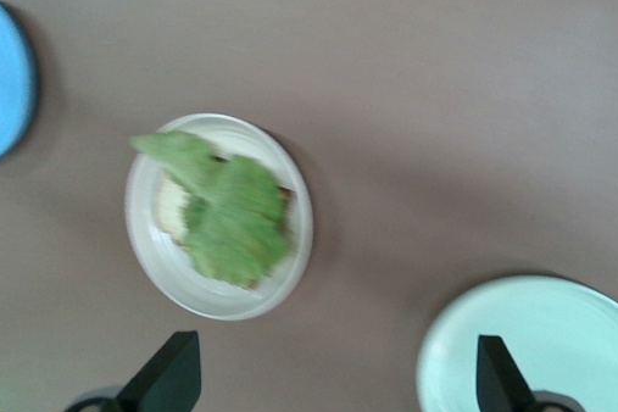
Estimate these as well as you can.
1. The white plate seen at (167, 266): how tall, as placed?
~2.3 centimetres
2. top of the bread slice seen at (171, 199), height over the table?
~1.6 centimetres
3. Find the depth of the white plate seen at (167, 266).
~47.6 centimetres
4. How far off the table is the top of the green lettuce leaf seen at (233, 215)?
~4.2 centimetres
